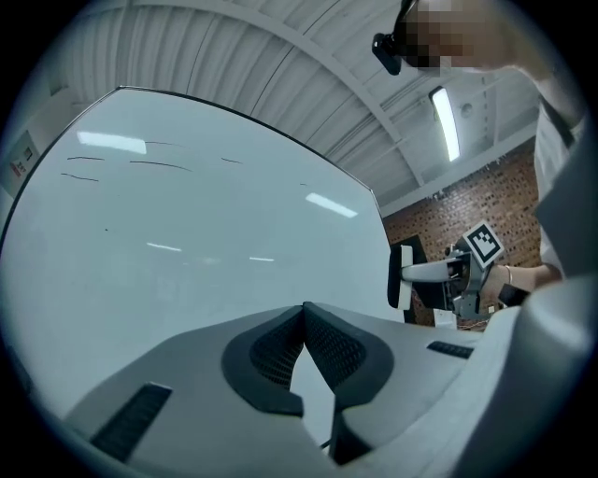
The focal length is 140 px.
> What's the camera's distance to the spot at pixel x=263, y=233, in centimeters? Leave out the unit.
24.1
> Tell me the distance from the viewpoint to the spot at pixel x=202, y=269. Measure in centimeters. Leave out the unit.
16.5
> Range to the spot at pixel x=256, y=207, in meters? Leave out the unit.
0.251
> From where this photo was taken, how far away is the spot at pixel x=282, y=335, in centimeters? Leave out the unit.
7.7
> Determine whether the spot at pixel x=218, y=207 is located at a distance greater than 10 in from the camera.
nope
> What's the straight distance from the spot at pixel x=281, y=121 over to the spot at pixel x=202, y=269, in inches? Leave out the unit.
65.0
